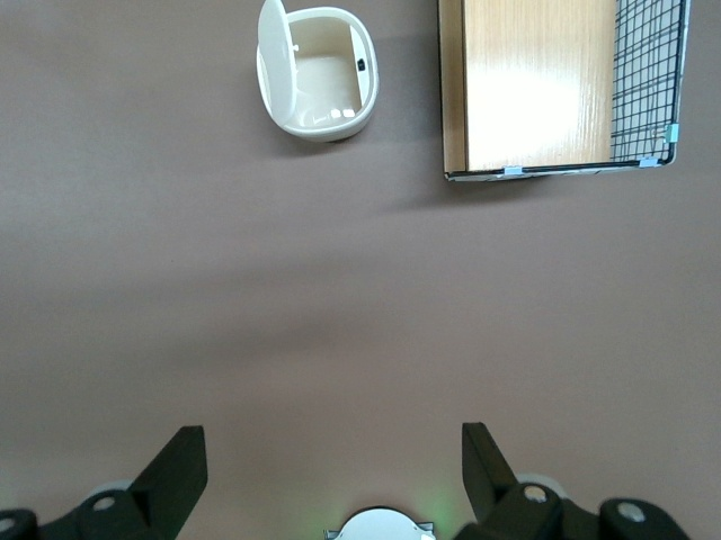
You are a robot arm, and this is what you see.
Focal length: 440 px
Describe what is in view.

A plain brownish-grey surface takes up most of the view. A small white container sits near the top, to the left of a black wire basket with a light wood panel. Dark gripper parts and a white rounded piece show along the bottom edge.

Assess if the spot at (572,88) is at a larger distance from the camera than the spot at (61,408). Yes or no?

No

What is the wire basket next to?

A small white container

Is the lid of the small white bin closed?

No, the lid of the small white bin is open.

Identify whichever of the trash can at pixel (319,73) and the spot at (417,478) lies farther from the camera.

The spot at (417,478)

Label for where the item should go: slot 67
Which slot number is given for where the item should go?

The item should go in slot 67.

